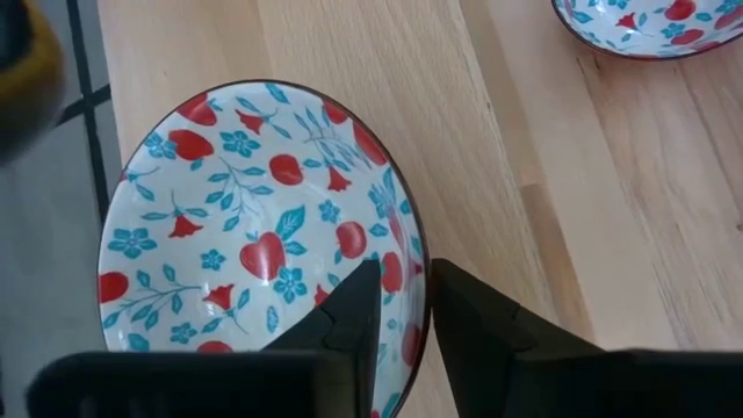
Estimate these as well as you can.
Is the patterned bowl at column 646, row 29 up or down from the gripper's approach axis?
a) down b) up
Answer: b)
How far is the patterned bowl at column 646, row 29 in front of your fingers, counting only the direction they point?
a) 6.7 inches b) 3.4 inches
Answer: a)
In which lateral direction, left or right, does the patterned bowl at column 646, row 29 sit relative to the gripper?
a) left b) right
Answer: b)
